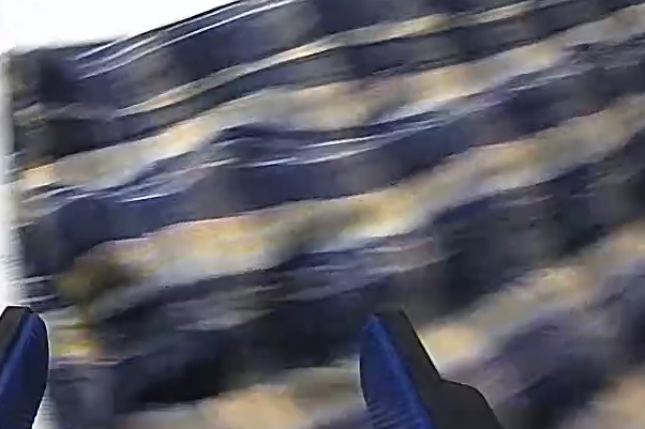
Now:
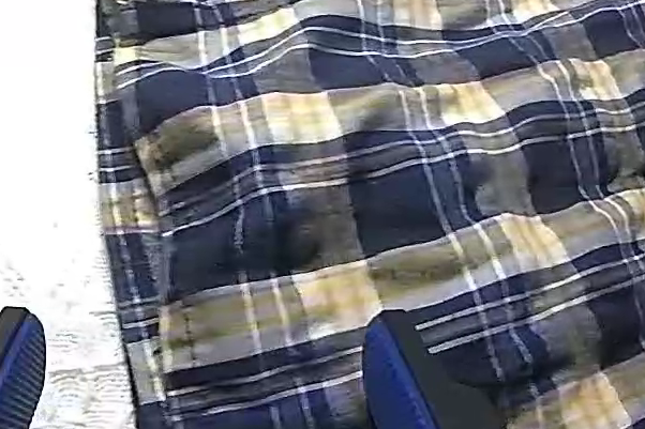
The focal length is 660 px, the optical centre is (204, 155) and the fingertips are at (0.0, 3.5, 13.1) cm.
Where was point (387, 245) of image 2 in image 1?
[313, 364]
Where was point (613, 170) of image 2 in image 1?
[537, 256]
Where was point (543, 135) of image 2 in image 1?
[466, 239]
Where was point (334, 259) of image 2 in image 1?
[264, 381]
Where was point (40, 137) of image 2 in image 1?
out of view
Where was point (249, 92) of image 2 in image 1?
[168, 218]
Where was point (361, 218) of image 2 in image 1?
[289, 342]
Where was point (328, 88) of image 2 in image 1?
[249, 209]
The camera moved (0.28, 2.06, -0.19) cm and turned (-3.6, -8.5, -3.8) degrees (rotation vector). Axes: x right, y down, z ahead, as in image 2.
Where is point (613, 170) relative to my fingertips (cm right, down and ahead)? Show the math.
Match in image 1: (537, 256)
Lens distortion: too large to triangulate
Estimated depth: about 15.3 cm
Right of the camera: about 11.0 cm
Down from the camera: about 0.4 cm
From the fingertips = (right, down, depth) - fingertips = (11.0, 0.4, 15.3) - (0.0, 3.5, 13.1) = (11.0, -3.1, 2.2) cm
If I closed now, would that point be between the fingertips? no
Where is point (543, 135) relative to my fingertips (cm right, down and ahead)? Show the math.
Match in image 1: (466, 239)
Lens distortion: too large to triangulate
Estimated depth: about 15.3 cm
Right of the camera: about 8.7 cm
Down from the camera: about -0.5 cm
From the fingertips = (right, down, depth) - fingertips = (8.7, -0.5, 15.3) - (0.0, 3.5, 13.1) = (8.7, -4.0, 2.2) cm
If I closed now, would that point be between the fingertips? no
